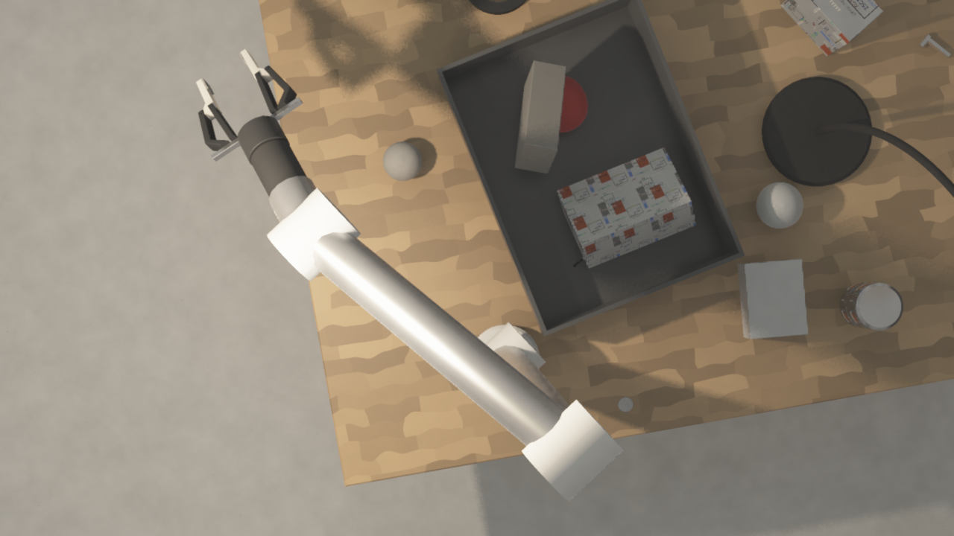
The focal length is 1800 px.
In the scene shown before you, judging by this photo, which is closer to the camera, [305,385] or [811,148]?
[811,148]

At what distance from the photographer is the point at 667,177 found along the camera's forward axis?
8.298 ft

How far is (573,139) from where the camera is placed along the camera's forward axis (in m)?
2.610

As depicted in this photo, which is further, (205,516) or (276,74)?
(205,516)

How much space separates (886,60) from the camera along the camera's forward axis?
2613mm

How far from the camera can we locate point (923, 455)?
321.8 centimetres

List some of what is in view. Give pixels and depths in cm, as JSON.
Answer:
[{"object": "box", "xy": [772, 298], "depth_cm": 254.4}]

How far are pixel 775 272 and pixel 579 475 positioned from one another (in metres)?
0.698

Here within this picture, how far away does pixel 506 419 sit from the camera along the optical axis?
2.002 meters

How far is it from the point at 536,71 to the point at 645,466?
1.009 m

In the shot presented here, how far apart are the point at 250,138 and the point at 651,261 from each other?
680 mm

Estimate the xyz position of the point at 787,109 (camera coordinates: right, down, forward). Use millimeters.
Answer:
(448, -230, 2595)

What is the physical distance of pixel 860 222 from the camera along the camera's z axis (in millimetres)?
2613

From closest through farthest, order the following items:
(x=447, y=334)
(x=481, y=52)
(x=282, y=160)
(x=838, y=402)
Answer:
1. (x=447, y=334)
2. (x=282, y=160)
3. (x=481, y=52)
4. (x=838, y=402)

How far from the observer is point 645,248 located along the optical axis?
8.563 feet

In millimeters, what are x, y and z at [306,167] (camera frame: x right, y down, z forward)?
(-248, -147, 2613)

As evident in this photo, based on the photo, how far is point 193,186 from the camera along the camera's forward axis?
321.8cm

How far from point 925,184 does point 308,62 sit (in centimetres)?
91.4
